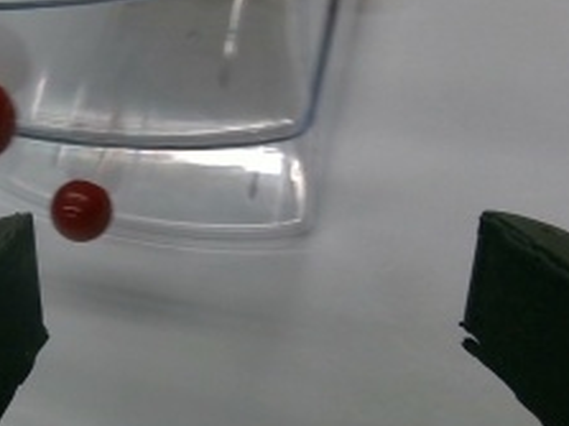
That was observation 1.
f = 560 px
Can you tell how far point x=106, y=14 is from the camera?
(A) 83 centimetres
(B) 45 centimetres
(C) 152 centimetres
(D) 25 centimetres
(D) 25 centimetres
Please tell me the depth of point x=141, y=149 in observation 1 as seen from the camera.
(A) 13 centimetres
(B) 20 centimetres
(B) 20 centimetres
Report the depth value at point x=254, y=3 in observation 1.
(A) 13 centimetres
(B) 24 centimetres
(B) 24 centimetres
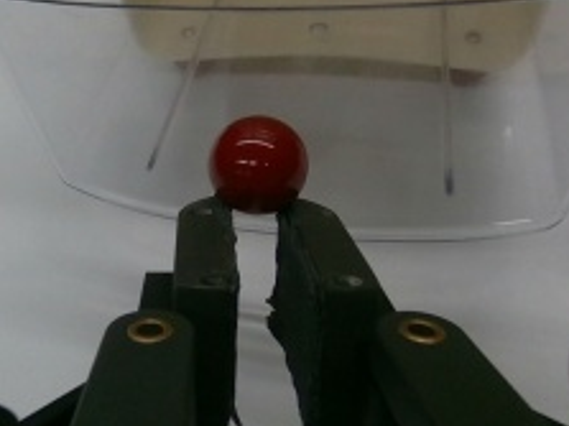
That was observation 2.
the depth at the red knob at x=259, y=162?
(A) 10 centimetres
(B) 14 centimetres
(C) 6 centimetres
(A) 10 centimetres
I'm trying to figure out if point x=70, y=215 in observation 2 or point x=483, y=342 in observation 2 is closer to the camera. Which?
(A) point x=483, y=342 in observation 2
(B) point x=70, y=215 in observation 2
(A) point x=483, y=342 in observation 2
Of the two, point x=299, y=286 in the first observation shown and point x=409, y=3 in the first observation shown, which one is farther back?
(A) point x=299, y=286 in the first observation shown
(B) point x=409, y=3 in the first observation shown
(B) point x=409, y=3 in the first observation shown
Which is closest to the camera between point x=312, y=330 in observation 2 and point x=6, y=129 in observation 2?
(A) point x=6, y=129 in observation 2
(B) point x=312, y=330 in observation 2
(B) point x=312, y=330 in observation 2
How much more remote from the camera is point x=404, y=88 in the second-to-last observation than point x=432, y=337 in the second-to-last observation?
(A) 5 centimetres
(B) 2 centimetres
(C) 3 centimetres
(A) 5 centimetres
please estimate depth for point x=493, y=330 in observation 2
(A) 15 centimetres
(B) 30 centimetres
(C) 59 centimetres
(A) 15 centimetres
